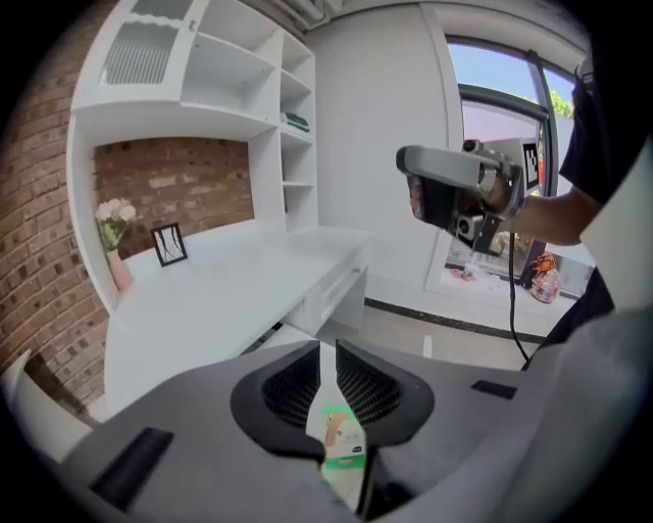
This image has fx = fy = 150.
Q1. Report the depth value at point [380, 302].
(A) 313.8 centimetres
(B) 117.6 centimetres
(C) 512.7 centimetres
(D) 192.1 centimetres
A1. B

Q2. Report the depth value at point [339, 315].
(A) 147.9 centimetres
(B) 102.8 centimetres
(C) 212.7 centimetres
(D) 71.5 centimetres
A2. B

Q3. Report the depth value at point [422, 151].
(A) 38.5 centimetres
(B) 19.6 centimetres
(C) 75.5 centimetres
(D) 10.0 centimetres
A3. D

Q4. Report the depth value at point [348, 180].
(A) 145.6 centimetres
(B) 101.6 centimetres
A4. B

